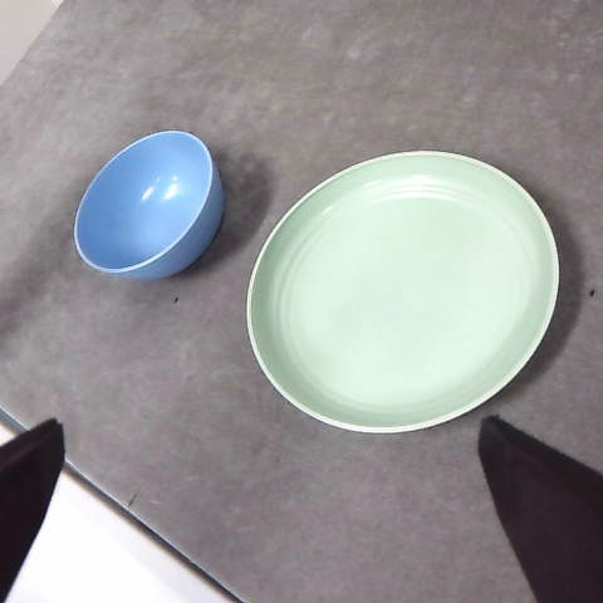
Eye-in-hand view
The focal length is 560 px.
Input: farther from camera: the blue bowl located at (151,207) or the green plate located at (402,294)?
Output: The blue bowl
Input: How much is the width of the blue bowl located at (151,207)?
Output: Roughly 12.9 cm
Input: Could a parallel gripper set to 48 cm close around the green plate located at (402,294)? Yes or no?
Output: Yes
